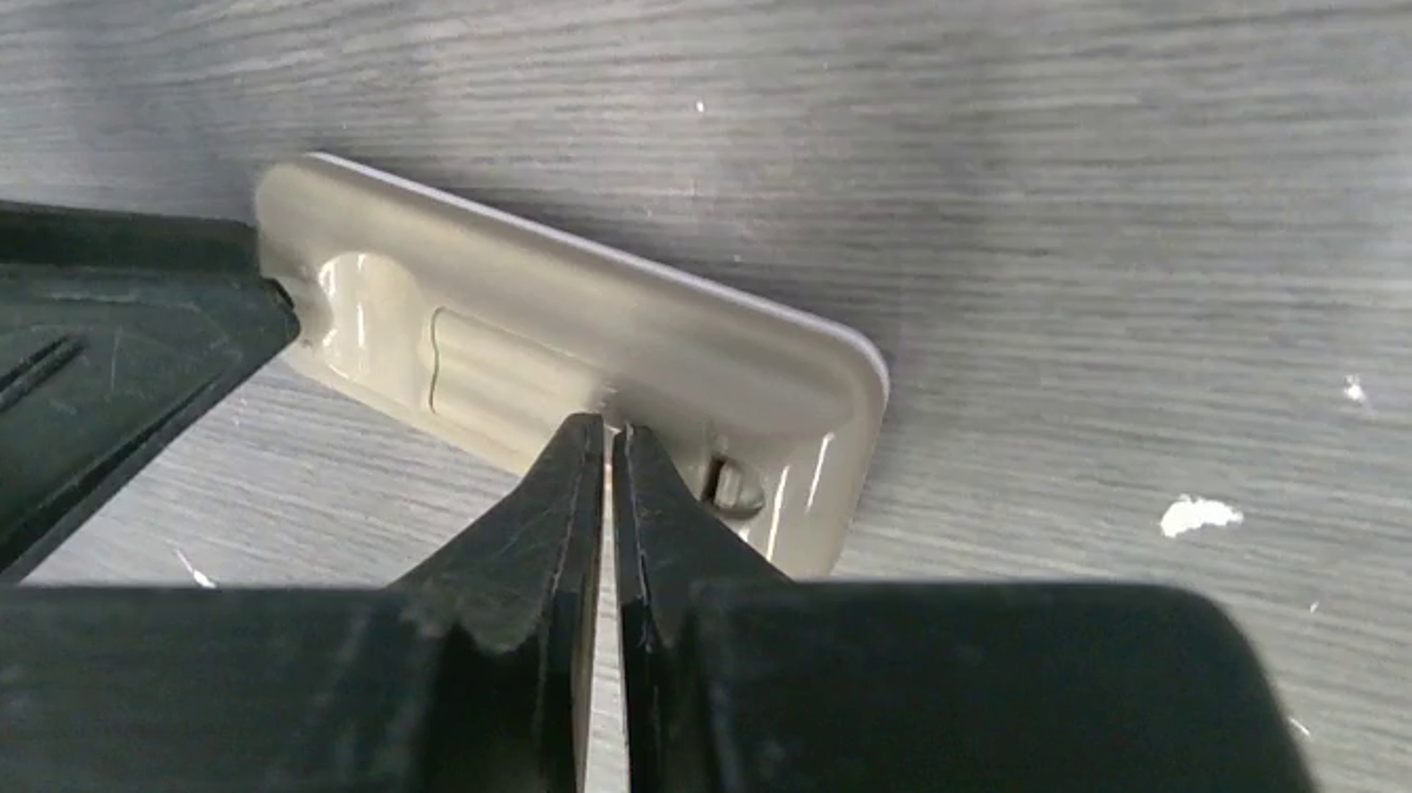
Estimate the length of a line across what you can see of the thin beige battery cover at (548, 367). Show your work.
Actual size ~ 4.5 cm
Edge pixels: (512, 470), (593, 244)
Apparent size = sqrt((593 - 512)**2 + (470 - 244)**2) = 240 px
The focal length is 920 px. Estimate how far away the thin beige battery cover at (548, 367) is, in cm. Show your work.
Depth = focal length * actual size / apparent size = 920 * 4.5 / 240 = 17.2 cm
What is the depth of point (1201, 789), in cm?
3.0
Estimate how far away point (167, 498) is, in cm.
28.7
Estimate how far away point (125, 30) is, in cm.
21.4
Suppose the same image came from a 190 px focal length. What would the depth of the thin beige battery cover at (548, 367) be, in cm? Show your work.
Depth = focal length * actual size / apparent size = 190 * 4.5 / 240 = 3.6 cm
